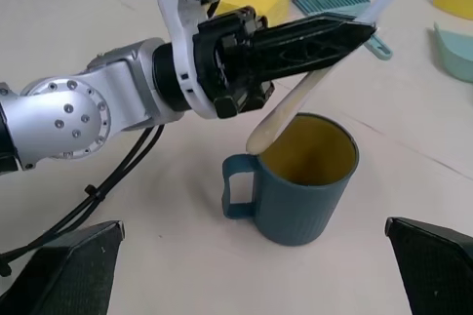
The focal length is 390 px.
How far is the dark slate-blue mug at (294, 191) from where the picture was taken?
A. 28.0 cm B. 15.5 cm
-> A
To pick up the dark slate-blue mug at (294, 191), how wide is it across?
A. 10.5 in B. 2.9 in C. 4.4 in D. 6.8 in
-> B
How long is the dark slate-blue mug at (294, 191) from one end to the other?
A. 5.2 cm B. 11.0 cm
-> B
